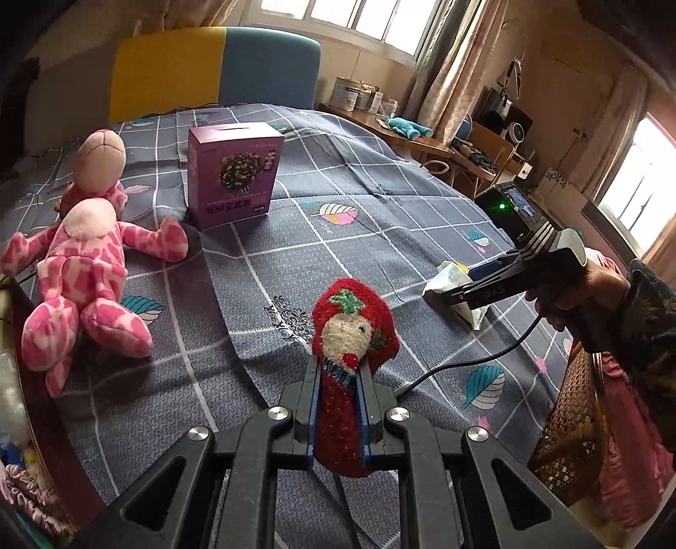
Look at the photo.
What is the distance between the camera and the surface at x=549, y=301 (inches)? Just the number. 7.9
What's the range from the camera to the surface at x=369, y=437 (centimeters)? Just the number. 7.0
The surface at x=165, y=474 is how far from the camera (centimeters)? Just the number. 4.6
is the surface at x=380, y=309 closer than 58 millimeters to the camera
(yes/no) no
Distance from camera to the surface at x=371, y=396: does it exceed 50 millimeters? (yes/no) yes
